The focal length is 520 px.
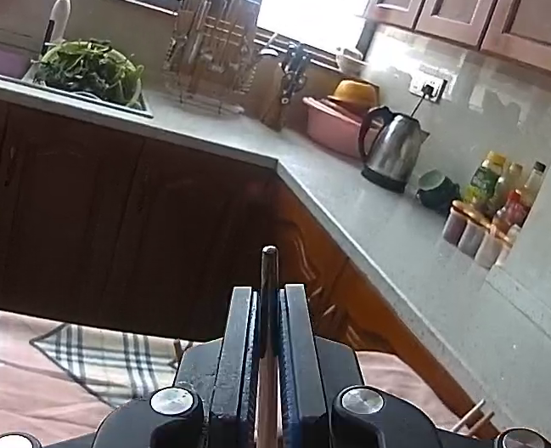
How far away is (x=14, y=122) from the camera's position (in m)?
1.138

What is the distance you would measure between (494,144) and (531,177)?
21.5 centimetres

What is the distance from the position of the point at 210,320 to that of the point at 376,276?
2.558 feet

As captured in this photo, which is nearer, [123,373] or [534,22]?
[123,373]

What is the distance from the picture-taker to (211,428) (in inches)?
3.08

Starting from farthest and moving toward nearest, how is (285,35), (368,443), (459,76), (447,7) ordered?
(285,35), (459,76), (447,7), (368,443)

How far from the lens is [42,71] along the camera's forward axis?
130.7 centimetres

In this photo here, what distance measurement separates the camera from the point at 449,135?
62.69 inches

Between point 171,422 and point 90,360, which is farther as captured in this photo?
point 90,360

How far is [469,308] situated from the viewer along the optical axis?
0.910 meters

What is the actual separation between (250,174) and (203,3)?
58.2 cm

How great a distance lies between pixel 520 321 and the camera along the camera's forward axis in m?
0.929

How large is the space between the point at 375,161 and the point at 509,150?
0.409 m

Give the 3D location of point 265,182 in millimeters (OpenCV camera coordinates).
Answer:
(-28, -112, 1414)

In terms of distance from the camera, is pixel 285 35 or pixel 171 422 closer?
pixel 171 422

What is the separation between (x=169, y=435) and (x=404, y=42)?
2.051 meters

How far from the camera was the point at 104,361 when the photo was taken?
1.759 feet

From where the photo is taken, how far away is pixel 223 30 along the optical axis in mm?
1572

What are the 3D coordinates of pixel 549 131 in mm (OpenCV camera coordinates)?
(732, -229, 1245)

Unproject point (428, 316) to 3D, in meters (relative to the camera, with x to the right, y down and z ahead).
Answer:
(0.245, 0.152, 0.813)

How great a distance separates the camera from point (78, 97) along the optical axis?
1.244 meters

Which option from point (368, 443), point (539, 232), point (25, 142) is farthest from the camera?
point (25, 142)

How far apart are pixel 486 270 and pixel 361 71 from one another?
1268 millimetres
